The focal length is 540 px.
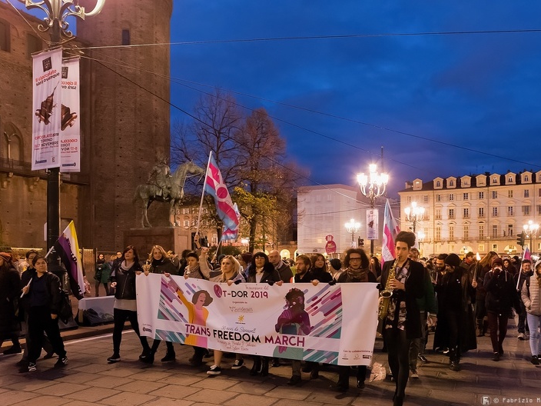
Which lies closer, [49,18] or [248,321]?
[248,321]

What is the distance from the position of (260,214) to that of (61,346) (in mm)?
24538

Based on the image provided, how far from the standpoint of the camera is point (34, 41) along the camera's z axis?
1398 inches

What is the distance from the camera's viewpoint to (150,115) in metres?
39.5

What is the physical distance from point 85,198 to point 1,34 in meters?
11.9

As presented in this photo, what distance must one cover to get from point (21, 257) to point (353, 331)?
70.7 ft

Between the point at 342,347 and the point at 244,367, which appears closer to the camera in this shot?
the point at 342,347

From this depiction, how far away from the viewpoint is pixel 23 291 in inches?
307

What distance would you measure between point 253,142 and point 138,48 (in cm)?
1174

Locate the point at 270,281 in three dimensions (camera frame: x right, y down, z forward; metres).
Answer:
(0.00, 1.06, 7.33)

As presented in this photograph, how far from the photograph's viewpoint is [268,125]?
35.4 meters

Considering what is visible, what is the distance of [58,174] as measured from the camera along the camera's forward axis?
400 inches

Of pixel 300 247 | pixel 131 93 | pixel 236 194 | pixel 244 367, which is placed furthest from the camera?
pixel 300 247

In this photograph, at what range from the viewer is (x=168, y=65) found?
41538mm

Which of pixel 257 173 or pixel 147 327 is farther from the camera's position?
pixel 257 173

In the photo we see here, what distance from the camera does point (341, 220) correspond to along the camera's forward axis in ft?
220

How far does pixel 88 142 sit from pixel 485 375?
118 ft

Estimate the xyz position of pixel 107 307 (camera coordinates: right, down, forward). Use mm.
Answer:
(-3705, 2375, 12314)

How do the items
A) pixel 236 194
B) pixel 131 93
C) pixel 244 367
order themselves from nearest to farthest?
pixel 244 367 < pixel 236 194 < pixel 131 93

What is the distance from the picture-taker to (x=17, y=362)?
27.0 ft

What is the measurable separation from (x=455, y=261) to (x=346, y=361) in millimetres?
2885

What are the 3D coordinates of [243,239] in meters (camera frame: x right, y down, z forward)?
(-1.79, 2.40, 35.39)

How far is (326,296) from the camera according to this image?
6.85 metres
